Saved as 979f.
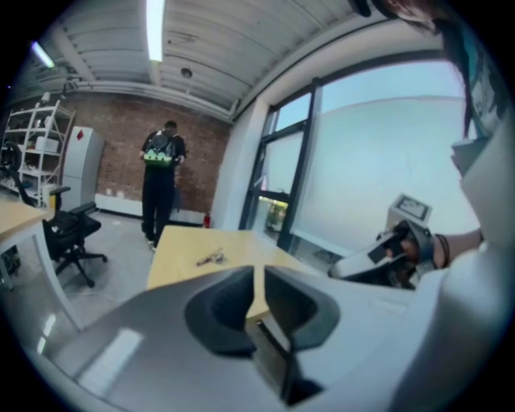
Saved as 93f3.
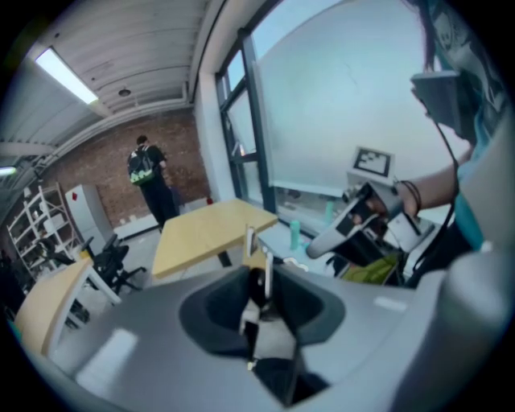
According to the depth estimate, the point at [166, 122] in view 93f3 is 79.8 in from the camera.
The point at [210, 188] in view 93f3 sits 117.7 in from the camera.
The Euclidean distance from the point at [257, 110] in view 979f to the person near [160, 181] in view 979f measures 72.3 in.
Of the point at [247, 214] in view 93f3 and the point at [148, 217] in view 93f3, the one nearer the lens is the point at [247, 214] in view 93f3.
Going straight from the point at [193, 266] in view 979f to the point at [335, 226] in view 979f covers 38.1 in.
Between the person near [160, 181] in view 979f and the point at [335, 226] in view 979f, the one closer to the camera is the point at [335, 226] in view 979f.
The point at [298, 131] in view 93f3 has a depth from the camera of 32.3 in.
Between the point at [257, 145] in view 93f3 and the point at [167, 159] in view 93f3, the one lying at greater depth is the point at [167, 159] in view 93f3.
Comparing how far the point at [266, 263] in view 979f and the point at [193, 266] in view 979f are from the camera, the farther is the point at [266, 263] in view 979f.
